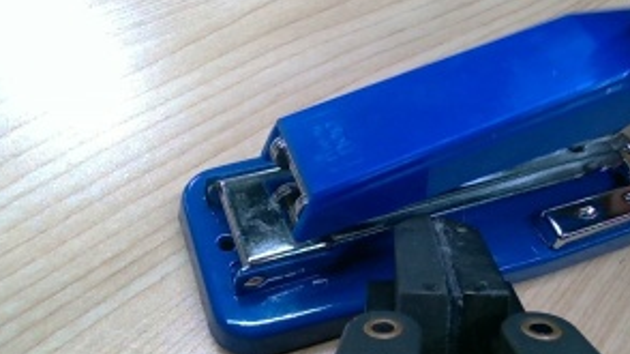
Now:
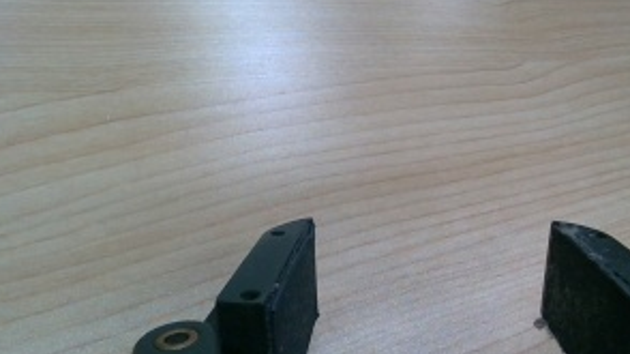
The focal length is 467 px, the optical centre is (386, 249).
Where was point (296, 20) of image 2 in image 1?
out of view
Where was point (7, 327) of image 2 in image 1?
out of view
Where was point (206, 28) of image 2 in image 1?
out of view
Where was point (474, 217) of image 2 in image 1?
out of view
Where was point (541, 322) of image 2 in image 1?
out of view
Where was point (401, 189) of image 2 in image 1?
out of view
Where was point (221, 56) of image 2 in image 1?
out of view
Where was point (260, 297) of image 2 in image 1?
on the gripper
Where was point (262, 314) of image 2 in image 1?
on the gripper
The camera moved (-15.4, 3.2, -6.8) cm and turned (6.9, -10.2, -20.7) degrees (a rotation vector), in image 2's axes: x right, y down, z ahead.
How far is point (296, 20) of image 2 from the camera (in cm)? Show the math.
Same point in image 1: out of view, so can't triangulate
Depth ≈ 18.8 cm
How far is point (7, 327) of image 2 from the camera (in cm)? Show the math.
Same point in image 1: out of view, so can't triangulate
Depth ≈ 9.8 cm
